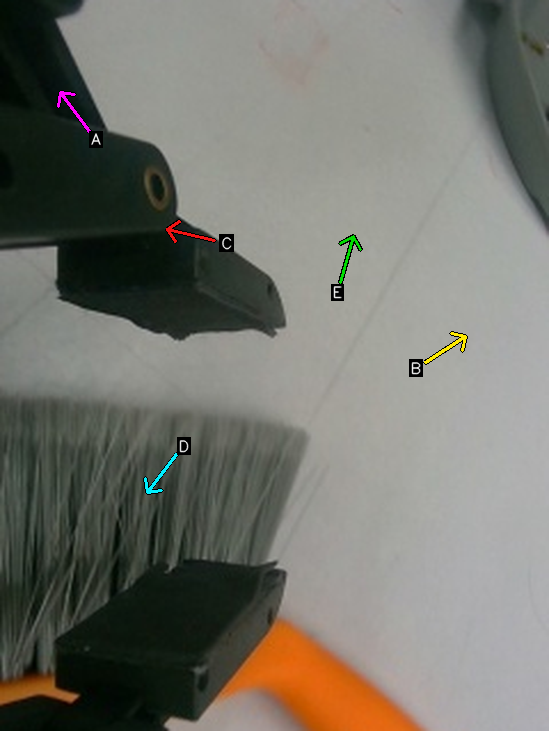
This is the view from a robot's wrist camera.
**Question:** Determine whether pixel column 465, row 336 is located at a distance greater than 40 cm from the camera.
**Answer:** Nope

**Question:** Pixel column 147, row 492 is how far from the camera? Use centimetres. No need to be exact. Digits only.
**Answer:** 14

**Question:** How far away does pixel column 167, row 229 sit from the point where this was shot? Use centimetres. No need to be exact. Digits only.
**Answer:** 7

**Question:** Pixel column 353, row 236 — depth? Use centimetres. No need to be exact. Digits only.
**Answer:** 22

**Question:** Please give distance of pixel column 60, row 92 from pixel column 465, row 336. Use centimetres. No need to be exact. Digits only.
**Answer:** 22

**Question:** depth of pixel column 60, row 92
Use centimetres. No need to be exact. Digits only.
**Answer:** 6

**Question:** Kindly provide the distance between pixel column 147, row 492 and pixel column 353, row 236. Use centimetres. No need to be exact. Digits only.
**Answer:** 14

